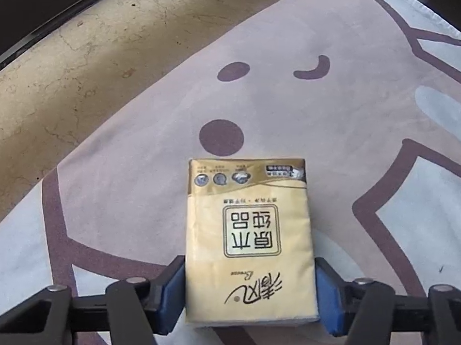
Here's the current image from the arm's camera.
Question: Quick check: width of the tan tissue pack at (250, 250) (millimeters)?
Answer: 49 mm

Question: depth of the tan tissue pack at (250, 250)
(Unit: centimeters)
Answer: 13.7 cm

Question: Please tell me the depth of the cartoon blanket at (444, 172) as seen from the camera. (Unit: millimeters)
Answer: 213 mm

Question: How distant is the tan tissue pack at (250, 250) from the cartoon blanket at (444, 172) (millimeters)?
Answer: 151 mm

